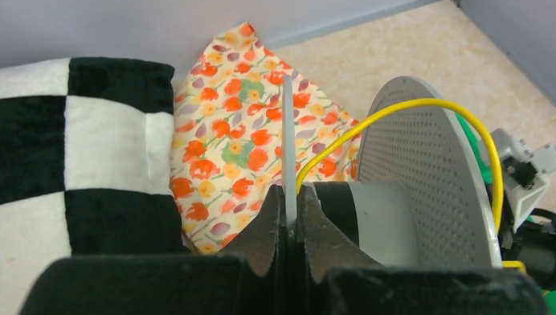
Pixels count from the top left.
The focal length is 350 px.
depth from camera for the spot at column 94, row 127 44.8 centimeters.
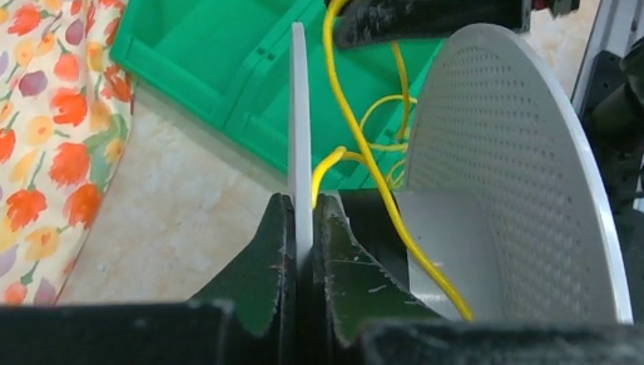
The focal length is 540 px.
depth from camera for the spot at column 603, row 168 53.7 centimeters.
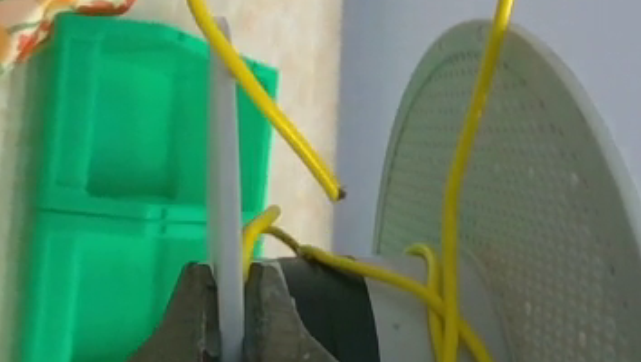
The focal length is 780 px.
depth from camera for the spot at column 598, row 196 13.3 centimeters.
